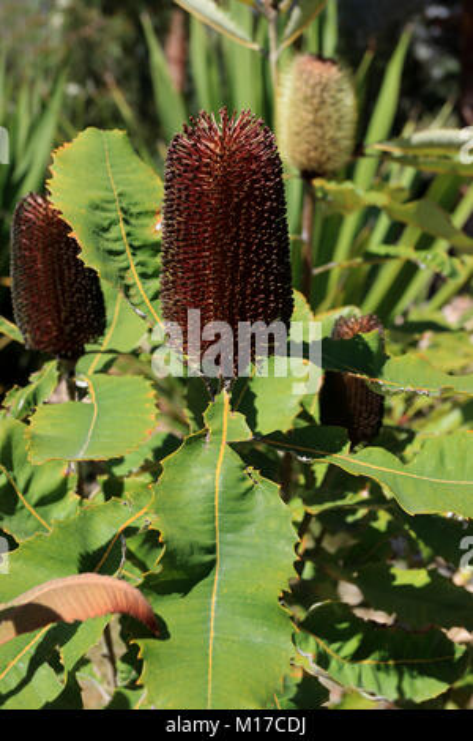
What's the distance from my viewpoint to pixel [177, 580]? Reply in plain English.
Pixel [177, 580] sits 51.2cm from the camera.
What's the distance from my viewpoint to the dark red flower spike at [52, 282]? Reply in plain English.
The dark red flower spike at [52, 282] sits 65.5cm from the camera.
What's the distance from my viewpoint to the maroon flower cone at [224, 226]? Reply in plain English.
The maroon flower cone at [224, 226] sits 55.4cm from the camera.
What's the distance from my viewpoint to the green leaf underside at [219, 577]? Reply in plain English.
The green leaf underside at [219, 577] sits 51.1cm from the camera.
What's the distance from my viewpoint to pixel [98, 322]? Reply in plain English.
Pixel [98, 322] sits 67.8cm from the camera.
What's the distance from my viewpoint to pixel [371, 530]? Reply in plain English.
Pixel [371, 530] sits 76.9cm from the camera.
